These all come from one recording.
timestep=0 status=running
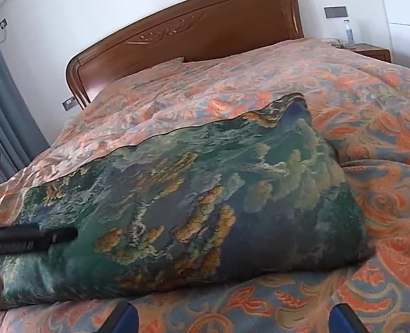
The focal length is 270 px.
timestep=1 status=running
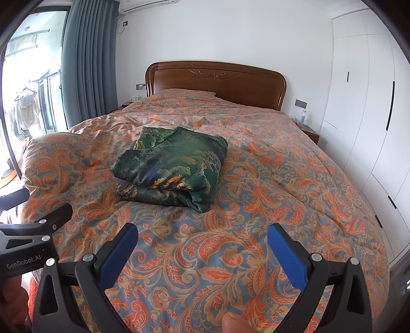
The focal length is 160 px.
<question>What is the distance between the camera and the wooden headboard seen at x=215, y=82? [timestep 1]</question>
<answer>I'd say 1.89 metres.</answer>
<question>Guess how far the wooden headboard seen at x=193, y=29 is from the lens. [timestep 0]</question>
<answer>I'd say 2.01 metres.</answer>
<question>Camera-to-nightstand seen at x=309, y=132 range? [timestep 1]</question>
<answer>It's about 1.66 metres away.</answer>
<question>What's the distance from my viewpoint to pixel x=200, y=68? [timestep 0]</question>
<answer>I'd say 1.78 metres.</answer>
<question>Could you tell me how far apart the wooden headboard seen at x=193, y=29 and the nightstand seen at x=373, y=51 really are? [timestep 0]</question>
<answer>I'd say 1.36 metres.</answer>
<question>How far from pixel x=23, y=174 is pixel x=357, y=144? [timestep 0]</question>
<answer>About 1.48 metres apart.</answer>
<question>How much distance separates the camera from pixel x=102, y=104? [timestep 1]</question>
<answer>The camera is 1.99 metres from pixel x=102, y=104.</answer>
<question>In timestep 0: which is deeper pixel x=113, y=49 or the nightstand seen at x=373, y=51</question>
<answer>It's pixel x=113, y=49.</answer>
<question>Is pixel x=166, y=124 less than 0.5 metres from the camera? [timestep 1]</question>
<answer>no</answer>
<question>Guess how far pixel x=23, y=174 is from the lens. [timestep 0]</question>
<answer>That's 1.22 metres.</answer>
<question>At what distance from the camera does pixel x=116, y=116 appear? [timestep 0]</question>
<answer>Roughly 1.34 metres from the viewpoint.</answer>
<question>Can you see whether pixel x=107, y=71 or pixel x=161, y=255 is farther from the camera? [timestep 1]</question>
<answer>Farther: pixel x=107, y=71</answer>
